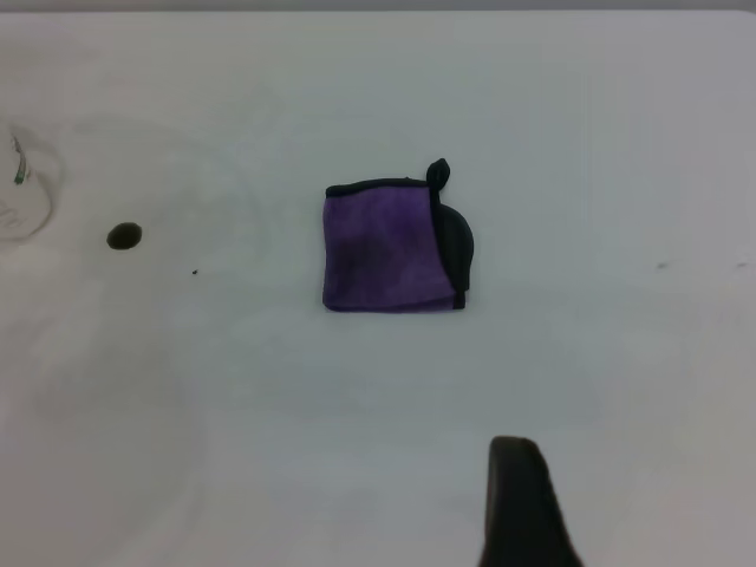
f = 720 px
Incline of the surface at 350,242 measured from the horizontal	6 degrees
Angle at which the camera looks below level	57 degrees
